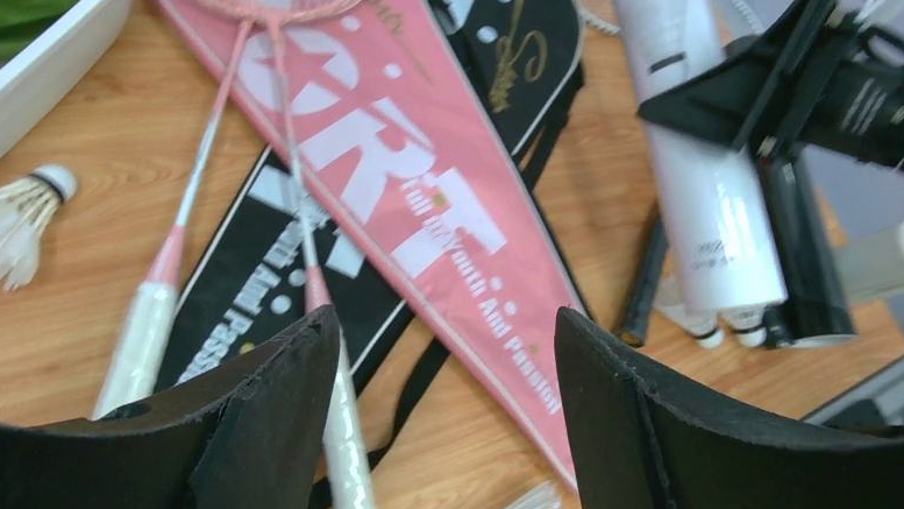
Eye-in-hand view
Input: Estimate the position of the white shuttlecock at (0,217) with respect to the gripper's fingertips: three numbers x, y, z in centimeters, camera axes x right, y down, z forward.
Output: (-26.5, -4.1, 14.5)
Input: Find x, y, z, in centimeters, such that the white racket handle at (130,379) is at the fingertip point plus (x, y, z) along the camera axes x right, y down, z forward.
Output: (-18.5, 5.4, 14.1)
Input: With axes x right, y down, z forward, give the vector in centimeters that goes from the camera to the tube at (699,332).
Output: (24.8, 7.5, 49.6)
